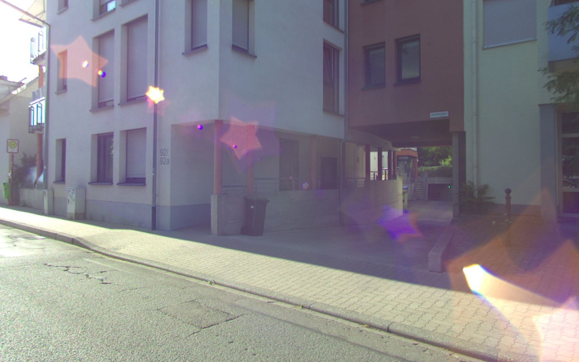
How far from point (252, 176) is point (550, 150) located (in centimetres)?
723

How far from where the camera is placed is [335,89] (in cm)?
1366

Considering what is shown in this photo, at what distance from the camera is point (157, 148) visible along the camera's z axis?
9.90m

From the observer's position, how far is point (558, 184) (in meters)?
9.45

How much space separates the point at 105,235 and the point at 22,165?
11.0m

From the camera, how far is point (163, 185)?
383 inches

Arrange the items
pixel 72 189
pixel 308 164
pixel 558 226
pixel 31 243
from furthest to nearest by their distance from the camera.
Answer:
pixel 308 164
pixel 72 189
pixel 31 243
pixel 558 226

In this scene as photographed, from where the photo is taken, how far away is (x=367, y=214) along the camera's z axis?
610 inches

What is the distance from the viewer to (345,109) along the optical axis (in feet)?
44.9

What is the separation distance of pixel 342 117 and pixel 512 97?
5099 millimetres

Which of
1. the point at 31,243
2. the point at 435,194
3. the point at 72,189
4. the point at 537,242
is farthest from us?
the point at 435,194

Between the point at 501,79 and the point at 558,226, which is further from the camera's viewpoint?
the point at 501,79

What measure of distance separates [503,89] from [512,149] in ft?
5.43

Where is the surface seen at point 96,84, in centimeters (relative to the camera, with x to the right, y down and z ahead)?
(-642, -310, 1223)

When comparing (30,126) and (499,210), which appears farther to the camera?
(30,126)

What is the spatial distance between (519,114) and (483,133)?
966mm

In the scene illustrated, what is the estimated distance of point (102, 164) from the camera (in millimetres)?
12355

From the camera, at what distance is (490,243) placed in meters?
8.20

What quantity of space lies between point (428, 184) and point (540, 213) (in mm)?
28463

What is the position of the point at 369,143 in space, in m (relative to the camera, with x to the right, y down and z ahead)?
(3.16, -1.48, 15.37)

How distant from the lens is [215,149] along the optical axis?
10.9m

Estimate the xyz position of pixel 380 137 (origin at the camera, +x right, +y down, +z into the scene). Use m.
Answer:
(3.49, -1.63, 14.82)

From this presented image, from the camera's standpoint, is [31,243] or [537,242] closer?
[537,242]
